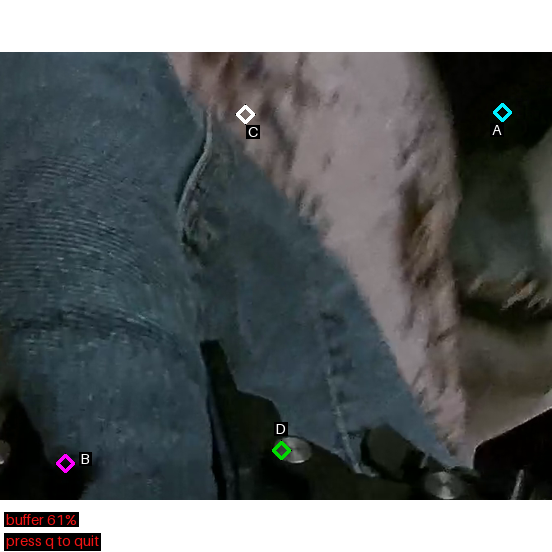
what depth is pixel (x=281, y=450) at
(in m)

around 0.08 m

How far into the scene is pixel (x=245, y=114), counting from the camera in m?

around 0.39 m

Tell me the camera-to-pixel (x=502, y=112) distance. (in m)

around 0.76 m

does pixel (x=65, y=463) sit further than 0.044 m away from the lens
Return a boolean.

true

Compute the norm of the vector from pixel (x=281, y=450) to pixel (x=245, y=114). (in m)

around 0.35 m

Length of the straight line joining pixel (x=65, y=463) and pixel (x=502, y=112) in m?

around 0.86 m

